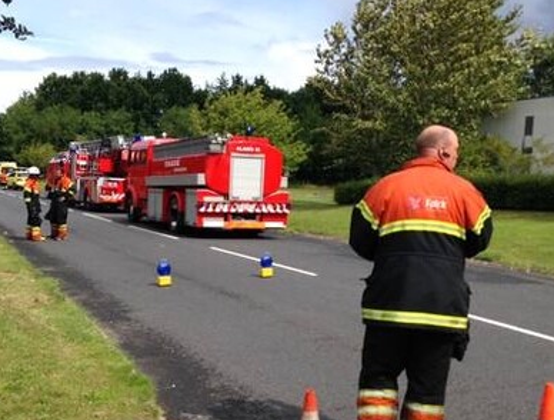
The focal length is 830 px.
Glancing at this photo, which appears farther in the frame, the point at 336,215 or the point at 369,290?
the point at 336,215

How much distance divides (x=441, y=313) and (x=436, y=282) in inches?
6.9

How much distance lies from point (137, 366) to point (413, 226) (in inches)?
146

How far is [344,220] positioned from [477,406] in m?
22.6

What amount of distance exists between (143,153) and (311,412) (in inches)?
924

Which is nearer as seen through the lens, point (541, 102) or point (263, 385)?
point (263, 385)

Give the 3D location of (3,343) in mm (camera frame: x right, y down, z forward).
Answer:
(-2537, 1237, 7587)

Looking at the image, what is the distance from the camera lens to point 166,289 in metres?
12.3

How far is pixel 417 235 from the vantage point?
4685 millimetres

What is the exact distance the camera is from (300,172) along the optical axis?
79.7 metres

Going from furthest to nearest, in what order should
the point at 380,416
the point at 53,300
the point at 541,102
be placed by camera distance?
the point at 541,102
the point at 53,300
the point at 380,416

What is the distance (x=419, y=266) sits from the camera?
183 inches

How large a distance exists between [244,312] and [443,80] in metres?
26.3

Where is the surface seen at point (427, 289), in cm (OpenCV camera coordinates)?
(83, 44, 461)

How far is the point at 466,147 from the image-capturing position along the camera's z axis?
41.5 m

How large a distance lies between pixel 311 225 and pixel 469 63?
12.3 metres

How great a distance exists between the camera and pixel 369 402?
479cm

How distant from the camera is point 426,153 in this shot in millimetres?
4985

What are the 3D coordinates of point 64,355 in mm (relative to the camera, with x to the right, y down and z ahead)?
(-1892, 1292, 7314)

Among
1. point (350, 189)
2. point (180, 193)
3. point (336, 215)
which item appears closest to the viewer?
point (180, 193)

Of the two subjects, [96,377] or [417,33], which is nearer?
[96,377]

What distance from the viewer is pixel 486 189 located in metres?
36.2

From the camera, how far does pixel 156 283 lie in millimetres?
12860
